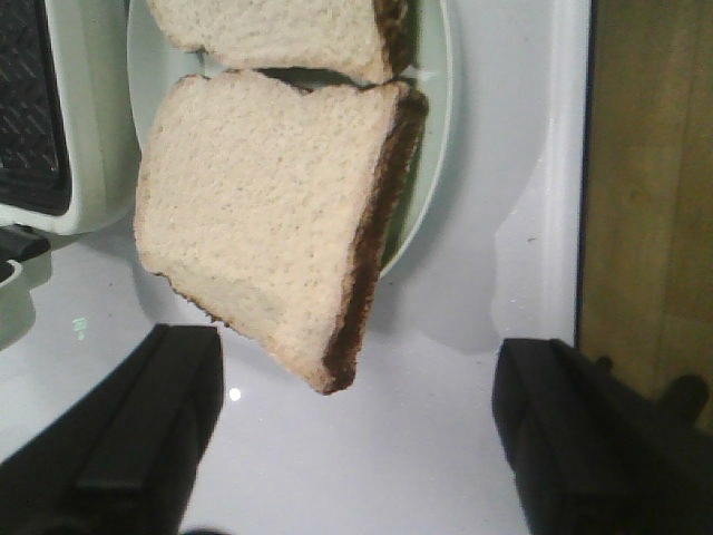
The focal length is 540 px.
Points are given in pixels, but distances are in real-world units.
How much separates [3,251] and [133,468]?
0.25 m

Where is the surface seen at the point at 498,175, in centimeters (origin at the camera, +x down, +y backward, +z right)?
(-2.2, -18.1, 4.7)

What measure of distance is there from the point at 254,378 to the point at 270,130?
14.5 cm

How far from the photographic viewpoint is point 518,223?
0.18 m

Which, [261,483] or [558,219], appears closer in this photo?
[558,219]

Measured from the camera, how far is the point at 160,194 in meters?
0.25

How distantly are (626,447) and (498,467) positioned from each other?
0.460 feet

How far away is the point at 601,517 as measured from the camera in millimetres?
73

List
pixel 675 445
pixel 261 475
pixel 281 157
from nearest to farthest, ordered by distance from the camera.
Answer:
1. pixel 675 445
2. pixel 281 157
3. pixel 261 475

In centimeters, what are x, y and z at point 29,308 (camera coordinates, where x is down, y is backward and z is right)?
(3.0, -25.7, -15.3)

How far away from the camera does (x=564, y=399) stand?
3.53 inches

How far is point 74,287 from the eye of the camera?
0.43 meters

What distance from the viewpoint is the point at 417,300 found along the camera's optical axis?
0.694 feet

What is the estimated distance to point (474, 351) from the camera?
0.20m

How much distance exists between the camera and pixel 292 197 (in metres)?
0.20

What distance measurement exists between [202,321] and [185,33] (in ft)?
0.51

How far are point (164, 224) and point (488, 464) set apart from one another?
17.0cm

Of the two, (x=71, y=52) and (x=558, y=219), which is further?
(x=71, y=52)

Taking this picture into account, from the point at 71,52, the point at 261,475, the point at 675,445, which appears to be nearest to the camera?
the point at 675,445

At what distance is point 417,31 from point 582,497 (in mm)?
151

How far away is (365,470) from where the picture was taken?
25.2 centimetres

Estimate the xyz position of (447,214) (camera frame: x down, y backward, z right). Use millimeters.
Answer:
(-10, -195, 32)

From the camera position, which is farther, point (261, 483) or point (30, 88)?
point (261, 483)
